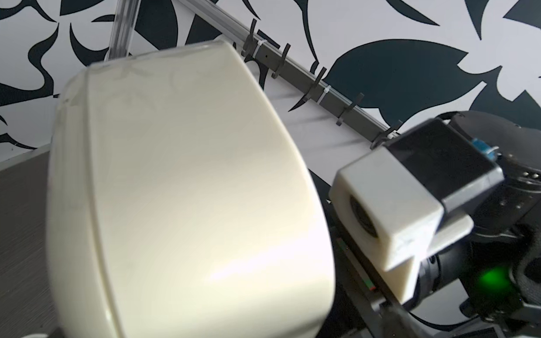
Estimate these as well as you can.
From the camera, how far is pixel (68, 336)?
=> 5.8 centimetres
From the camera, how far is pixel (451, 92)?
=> 55.0 centimetres
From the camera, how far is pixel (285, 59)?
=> 58.5 centimetres
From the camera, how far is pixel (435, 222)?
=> 11.1 centimetres
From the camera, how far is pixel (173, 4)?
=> 64.9 centimetres
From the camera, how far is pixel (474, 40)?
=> 51.1 centimetres
